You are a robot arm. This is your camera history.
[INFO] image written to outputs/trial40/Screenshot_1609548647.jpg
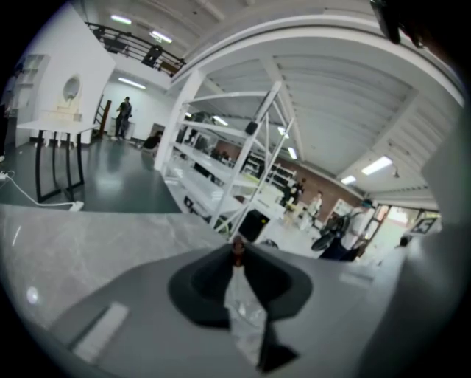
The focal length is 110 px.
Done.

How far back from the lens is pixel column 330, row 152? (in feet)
9.6 ft
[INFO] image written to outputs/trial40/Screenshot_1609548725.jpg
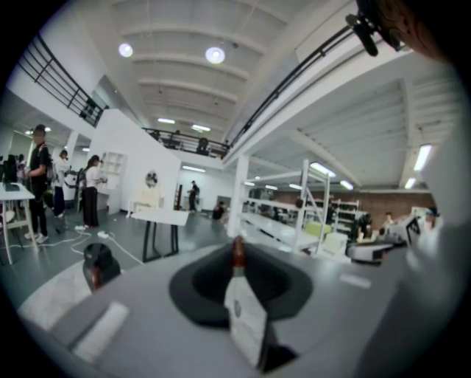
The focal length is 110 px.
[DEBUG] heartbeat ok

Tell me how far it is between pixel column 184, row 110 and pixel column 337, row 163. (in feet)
26.6 ft
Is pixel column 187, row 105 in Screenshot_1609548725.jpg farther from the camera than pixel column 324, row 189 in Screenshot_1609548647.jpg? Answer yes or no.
yes
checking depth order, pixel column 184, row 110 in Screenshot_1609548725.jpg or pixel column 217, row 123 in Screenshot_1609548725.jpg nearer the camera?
pixel column 184, row 110 in Screenshot_1609548725.jpg
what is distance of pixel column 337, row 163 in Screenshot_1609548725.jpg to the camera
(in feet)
7.9 ft
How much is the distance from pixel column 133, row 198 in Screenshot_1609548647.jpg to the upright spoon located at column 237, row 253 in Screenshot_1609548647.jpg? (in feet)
5.4 ft
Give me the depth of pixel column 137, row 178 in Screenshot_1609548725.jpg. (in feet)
9.0 ft
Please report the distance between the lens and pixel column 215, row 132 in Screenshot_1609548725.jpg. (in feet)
26.4 ft
